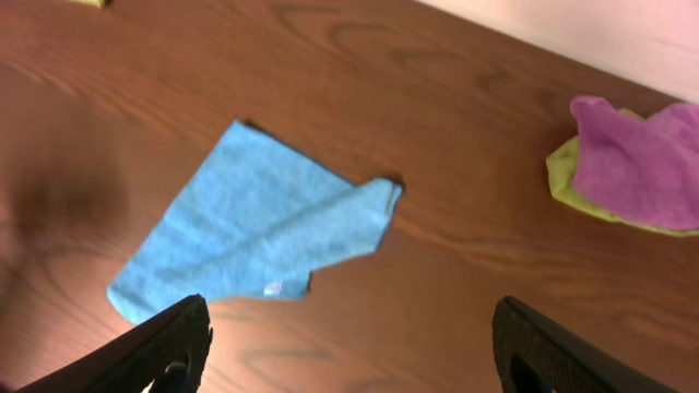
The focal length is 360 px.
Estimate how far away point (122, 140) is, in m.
0.50
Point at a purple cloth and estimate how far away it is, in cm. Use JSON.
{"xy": [637, 176], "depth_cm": 45.8}
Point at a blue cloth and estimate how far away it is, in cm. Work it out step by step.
Position in the image: (268, 219)
Edges: (182, 191), (307, 286)
Span in pixels = sqrt((307 - 182)^2 + (286 - 191)^2) = 157 px
True span ≈ 21.5 cm
Depth = focal length * true span / span in pixels = 360 * 21.5 / 157 = 49.3 cm
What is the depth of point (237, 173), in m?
0.49
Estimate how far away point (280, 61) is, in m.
0.53
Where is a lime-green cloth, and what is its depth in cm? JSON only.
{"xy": [561, 162], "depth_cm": 48.2}
